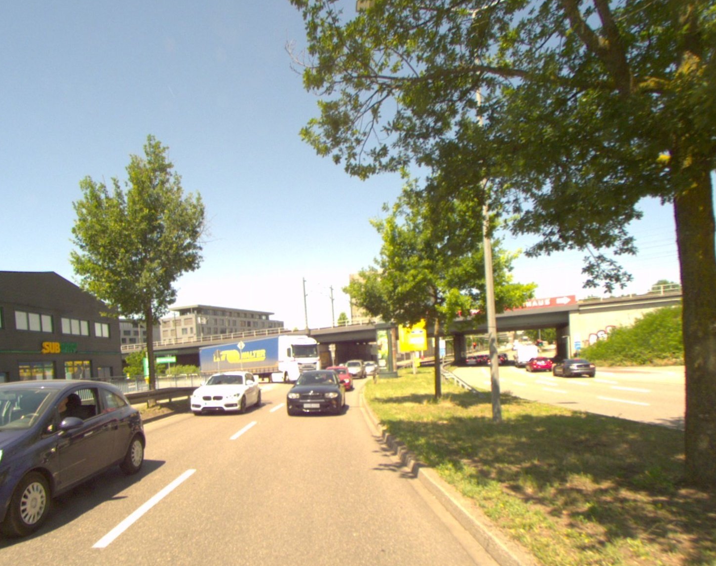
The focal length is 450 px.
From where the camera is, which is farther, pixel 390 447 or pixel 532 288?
pixel 532 288

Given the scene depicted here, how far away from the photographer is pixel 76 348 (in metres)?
27.8

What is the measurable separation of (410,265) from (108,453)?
33.1 feet

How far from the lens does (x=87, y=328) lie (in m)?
30.3

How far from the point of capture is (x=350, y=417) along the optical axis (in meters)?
13.8

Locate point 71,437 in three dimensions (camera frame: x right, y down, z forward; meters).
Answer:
(-3.09, 1.63, 4.27)

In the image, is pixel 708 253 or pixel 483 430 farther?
pixel 483 430

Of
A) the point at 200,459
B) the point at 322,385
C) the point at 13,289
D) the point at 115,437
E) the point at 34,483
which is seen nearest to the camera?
the point at 34,483

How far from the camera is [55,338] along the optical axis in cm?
2583

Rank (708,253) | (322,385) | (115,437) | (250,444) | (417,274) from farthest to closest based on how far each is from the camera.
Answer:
(322,385) > (417,274) > (250,444) > (115,437) > (708,253)

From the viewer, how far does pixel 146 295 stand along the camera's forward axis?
13676 millimetres

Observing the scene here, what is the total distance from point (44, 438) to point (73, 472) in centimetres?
60

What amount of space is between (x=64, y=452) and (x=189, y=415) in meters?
11.2

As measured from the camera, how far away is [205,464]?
7254 millimetres

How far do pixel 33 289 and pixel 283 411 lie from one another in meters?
18.9

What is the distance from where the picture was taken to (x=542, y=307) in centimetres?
5620

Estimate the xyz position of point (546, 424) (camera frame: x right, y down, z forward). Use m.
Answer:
(4.15, 3.22, 10.27)

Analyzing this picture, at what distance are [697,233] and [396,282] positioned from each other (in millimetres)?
10124

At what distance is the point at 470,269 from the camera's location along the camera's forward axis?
45.8 ft

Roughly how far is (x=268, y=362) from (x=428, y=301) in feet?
85.2

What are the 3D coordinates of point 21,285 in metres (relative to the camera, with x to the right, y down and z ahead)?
(-18.93, 0.00, 23.48)

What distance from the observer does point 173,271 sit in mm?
14937

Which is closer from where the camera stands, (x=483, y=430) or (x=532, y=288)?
(x=483, y=430)
